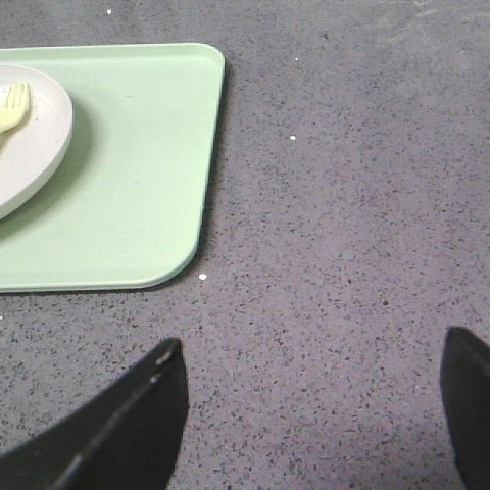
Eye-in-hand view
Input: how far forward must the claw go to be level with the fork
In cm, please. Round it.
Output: 33 centimetres
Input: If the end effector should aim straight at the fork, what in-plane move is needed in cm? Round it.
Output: 26 centimetres left, 2 centimetres up
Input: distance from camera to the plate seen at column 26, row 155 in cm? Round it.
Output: 40 centimetres
